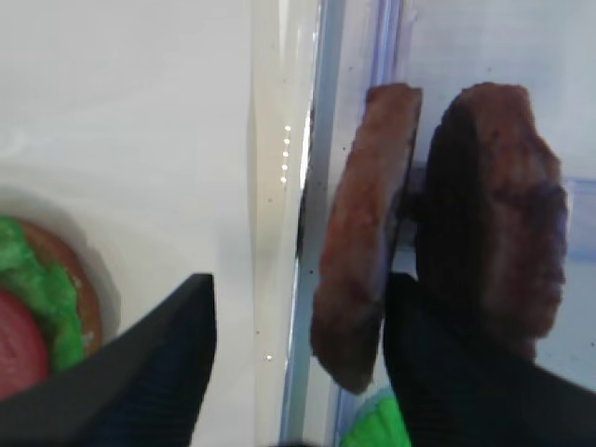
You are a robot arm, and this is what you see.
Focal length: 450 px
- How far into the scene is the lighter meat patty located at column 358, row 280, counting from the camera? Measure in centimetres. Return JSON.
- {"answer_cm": 10.1}
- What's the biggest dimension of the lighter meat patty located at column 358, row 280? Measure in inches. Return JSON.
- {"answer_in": 3.1}
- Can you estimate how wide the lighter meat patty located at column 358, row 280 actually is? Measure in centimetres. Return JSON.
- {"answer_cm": 1.4}
